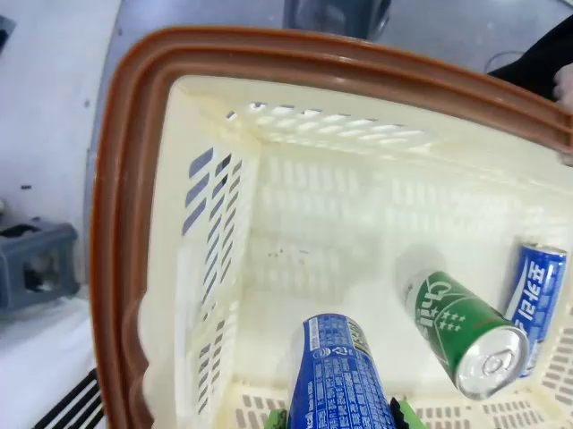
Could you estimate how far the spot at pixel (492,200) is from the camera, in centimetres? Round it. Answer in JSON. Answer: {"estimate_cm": 31}
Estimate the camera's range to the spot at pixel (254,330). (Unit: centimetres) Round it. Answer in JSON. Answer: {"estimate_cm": 36}
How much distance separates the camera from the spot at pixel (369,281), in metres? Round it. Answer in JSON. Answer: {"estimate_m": 0.34}
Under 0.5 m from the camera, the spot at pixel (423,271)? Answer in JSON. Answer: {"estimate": true}
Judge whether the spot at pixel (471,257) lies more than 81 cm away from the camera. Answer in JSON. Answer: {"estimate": false}
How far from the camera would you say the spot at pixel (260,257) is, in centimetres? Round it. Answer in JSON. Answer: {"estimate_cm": 33}
